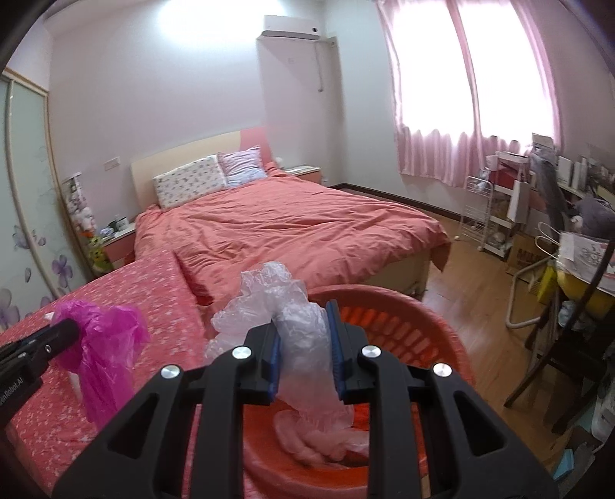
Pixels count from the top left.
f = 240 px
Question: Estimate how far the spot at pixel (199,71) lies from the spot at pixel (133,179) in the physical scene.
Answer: 1.30 m.

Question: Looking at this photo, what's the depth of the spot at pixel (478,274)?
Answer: 1.30 m.

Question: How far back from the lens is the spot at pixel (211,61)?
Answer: 1.74 m.

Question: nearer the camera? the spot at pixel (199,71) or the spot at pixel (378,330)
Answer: The spot at pixel (378,330).

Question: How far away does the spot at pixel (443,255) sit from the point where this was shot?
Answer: 1.10 m.

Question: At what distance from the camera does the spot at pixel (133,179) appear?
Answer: 1.75 m.

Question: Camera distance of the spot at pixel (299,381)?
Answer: 0.10 m.

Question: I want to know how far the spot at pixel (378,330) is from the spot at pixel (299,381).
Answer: 0.27 m.

